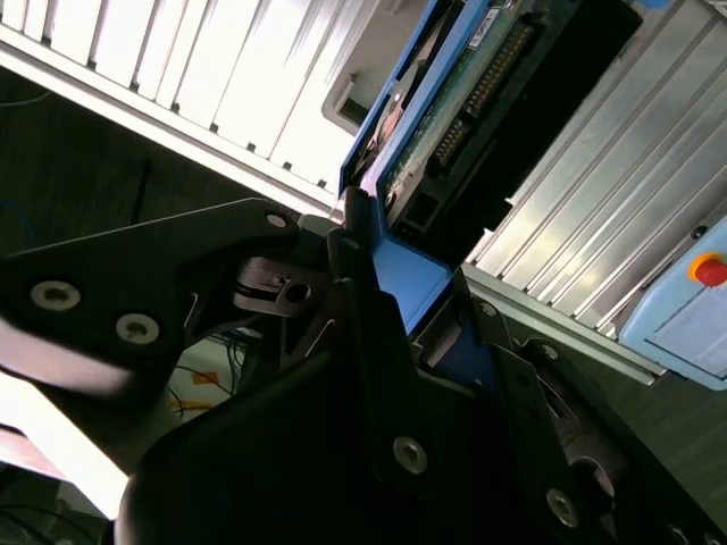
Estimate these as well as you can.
i need the depth for the spot at pixel (18, 201)
Use a full sentence.
Answer:
From the viewpoint of this photo, the spot at pixel (18, 201) is 1354 millimeters away.
i need the depth for the spot at pixel (212, 134)
Use a full sentence.
Answer:
From the viewpoint of this photo, the spot at pixel (212, 134) is 447 millimeters away.
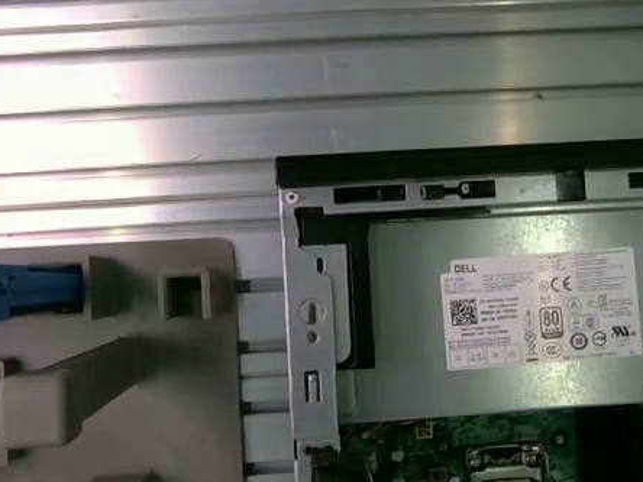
i need the depth for the spot at pixel (125, 13)
Use a full sentence.
Answer:
From the viewpoint of this photo, the spot at pixel (125, 13) is 380 millimeters away.
i need the depth for the spot at pixel (532, 181)
Use a full sentence.
Answer:
From the viewpoint of this photo, the spot at pixel (532, 181) is 215 millimeters away.
